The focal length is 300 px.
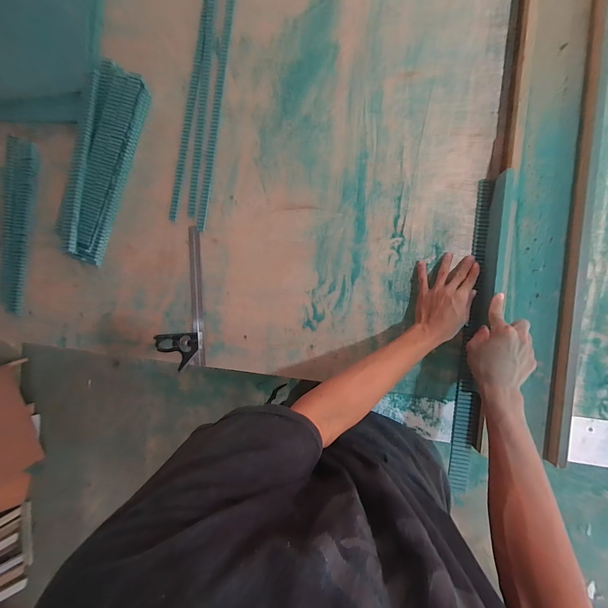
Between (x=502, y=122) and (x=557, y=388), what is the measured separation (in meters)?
0.50

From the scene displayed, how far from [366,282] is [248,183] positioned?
0.32 metres

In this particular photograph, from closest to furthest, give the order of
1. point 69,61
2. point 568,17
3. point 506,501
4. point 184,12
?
1. point 506,501
2. point 568,17
3. point 184,12
4. point 69,61

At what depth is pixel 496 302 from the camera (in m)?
0.51

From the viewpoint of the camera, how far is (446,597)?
0.759 feet

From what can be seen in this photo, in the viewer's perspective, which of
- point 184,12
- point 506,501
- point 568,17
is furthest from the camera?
point 184,12

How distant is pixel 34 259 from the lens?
65.9 cm

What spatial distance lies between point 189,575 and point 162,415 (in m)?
1.44

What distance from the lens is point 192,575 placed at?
0.17 metres

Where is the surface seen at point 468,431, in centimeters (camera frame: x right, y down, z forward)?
(31.3, 24.2, 56.5)

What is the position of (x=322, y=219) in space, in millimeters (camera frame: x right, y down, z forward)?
(38, -173, 613)

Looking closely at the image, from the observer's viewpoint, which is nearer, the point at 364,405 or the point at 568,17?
the point at 364,405

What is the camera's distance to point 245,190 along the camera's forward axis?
2.061ft

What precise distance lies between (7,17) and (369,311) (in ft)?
3.25

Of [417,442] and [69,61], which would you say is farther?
[69,61]

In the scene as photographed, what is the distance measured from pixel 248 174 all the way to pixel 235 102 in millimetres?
153

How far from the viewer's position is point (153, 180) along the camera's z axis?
2.097 feet

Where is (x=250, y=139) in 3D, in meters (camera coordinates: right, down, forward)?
(-0.110, -0.344, 0.622)

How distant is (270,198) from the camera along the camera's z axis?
62.6 centimetres

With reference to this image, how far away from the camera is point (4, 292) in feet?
2.23

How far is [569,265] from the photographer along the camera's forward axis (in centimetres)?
52.6

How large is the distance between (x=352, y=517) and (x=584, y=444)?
534mm
